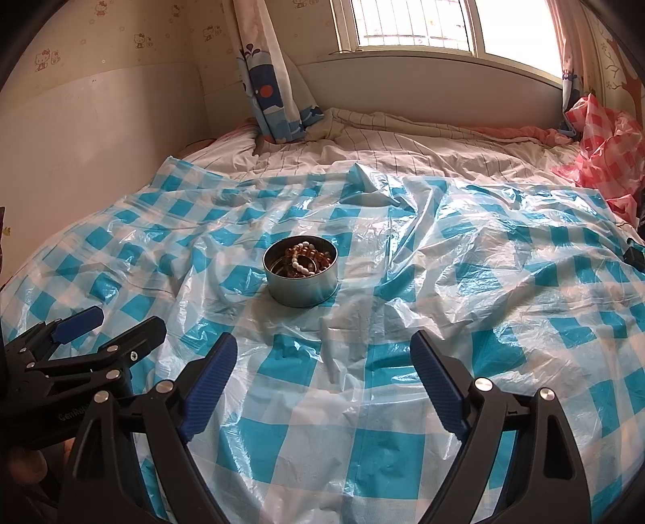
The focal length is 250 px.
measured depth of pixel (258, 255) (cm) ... 40.1
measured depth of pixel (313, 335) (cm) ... 27.1
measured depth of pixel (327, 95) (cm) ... 91.8
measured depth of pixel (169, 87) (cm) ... 76.3
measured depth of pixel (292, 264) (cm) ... 32.3
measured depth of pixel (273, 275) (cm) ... 29.7
